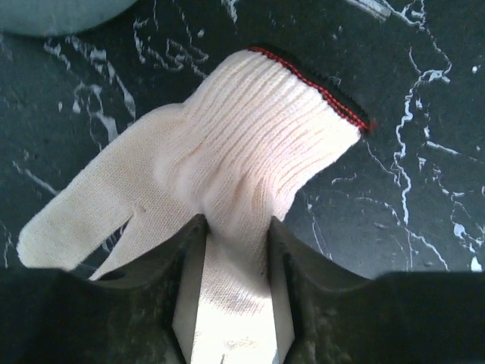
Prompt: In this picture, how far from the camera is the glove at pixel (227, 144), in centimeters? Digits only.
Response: 13.4

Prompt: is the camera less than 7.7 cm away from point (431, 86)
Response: no

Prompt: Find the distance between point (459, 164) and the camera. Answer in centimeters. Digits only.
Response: 15.0

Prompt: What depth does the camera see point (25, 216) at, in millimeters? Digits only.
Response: 152

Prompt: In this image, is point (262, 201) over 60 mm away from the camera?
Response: yes

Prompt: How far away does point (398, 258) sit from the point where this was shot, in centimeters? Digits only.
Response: 15.5

